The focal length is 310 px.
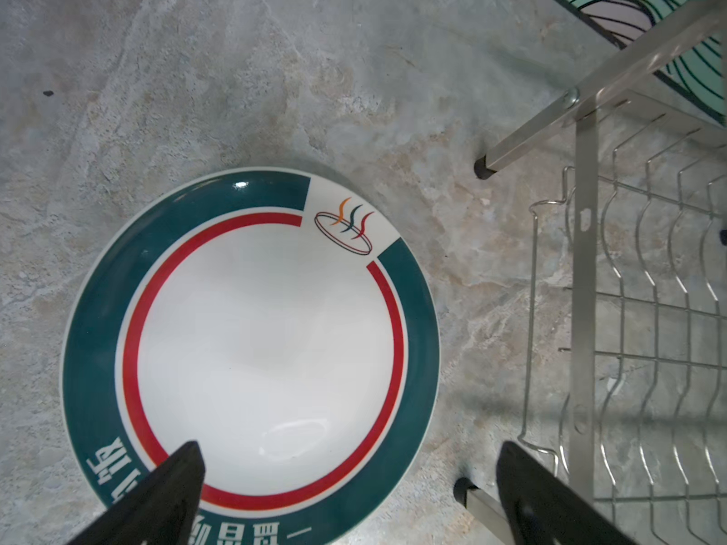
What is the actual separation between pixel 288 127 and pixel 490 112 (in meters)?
0.171

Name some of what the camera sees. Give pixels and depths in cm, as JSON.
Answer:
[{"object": "rack", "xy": [583, 292], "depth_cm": 16.4}, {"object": "green-rimmed plate", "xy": [264, 339], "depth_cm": 18.1}, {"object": "worktop", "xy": [61, 141], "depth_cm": 16.5}]

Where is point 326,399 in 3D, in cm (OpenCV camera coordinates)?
(-2.3, 7.4, 18.7)

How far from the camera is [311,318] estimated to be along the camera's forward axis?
0.627 feet

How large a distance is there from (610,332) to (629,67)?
20.8 centimetres

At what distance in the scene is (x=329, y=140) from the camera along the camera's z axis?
0.709 ft

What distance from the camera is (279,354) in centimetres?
18.3

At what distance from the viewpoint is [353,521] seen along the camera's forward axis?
16.8 centimetres

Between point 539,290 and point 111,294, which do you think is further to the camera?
point 539,290

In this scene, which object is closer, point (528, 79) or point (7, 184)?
point (7, 184)

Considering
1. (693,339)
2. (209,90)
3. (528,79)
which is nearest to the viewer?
(209,90)

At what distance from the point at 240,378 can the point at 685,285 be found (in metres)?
0.418

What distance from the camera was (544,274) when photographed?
0.263m

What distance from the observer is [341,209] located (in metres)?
0.192

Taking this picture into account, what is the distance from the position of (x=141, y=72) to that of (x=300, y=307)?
0.165m

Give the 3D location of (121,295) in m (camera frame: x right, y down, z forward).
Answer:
(-0.124, 0.011, 0.151)

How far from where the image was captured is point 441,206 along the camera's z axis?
0.783 ft

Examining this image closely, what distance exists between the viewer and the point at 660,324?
0.299 metres
